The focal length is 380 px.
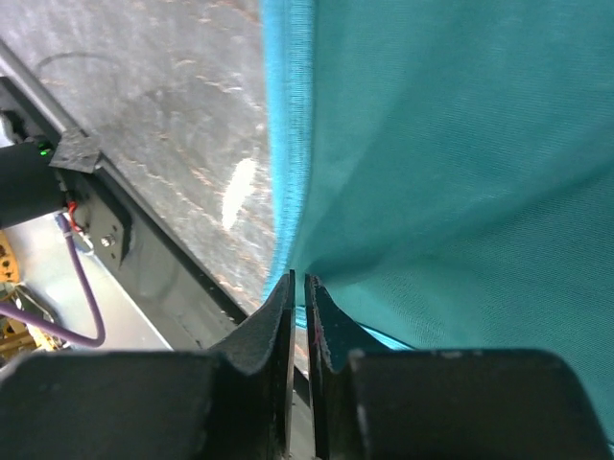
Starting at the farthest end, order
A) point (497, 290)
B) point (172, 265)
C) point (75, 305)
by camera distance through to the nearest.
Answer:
point (75, 305) > point (172, 265) > point (497, 290)

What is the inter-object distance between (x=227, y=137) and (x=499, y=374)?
0.583ft

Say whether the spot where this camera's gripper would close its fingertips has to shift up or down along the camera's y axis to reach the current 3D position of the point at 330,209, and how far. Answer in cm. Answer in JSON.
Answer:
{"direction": "up", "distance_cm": 3.0}

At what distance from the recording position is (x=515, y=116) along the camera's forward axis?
10.8 cm

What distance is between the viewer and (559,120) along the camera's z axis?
0.332 feet

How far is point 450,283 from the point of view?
0.143m

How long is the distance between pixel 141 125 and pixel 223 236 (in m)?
0.088

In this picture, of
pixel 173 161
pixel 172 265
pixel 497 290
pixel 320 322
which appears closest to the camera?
pixel 320 322

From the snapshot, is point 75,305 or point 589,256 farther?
point 75,305

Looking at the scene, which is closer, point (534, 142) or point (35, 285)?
point (534, 142)

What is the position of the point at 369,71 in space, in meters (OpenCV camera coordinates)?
(0.022, -0.056, 0.130)

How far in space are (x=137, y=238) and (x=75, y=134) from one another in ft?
0.323

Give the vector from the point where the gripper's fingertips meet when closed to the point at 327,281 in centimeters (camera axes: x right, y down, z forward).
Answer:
(1.3, 0.3, 3.0)

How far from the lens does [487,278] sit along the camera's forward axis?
13.3 cm

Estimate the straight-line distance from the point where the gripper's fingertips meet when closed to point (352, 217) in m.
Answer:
0.035

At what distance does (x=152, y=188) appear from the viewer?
26.0cm

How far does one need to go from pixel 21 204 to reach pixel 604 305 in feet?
1.212

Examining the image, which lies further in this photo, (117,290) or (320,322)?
(117,290)

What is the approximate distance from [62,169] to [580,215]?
348 mm

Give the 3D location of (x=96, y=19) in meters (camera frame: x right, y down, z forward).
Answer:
(-0.123, -0.125, 0.219)

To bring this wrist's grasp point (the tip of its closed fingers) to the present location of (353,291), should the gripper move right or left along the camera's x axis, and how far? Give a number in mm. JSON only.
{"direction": "right", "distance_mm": 25}

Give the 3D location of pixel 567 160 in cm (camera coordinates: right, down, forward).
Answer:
(7.3, -2.0, 10.4)

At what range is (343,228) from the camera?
162 mm

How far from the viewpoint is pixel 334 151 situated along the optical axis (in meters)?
0.151

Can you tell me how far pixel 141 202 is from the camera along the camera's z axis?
10.99 inches

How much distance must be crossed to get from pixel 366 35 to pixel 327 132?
3.8 cm

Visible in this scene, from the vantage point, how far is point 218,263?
9.69 inches
